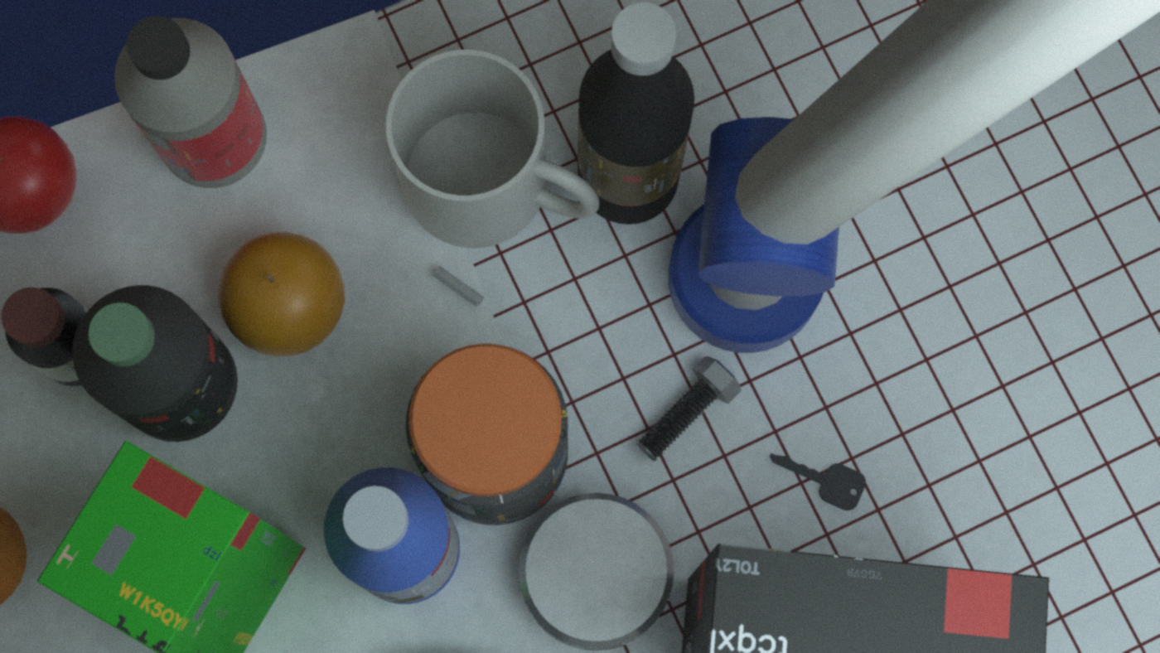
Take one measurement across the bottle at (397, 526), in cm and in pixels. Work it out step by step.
True size ≈ 6.1 cm
Edges: (361, 586), (426, 482)
Size in pixels = √((426 − 361)² + (586 − 482)²) = 123 px
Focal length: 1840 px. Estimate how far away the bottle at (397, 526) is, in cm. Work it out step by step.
Distance = focal length × true size ÷ size in pixels = 1840 × 6.1 ÷ 123 = 91.3 cm
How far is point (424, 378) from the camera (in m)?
0.927
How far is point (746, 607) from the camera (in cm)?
81.9
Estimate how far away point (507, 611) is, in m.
1.029
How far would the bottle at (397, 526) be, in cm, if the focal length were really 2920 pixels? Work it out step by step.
Distance = focal length × true size ÷ size in pixels = 2920 × 6.1 ÷ 123 = 144.8 cm
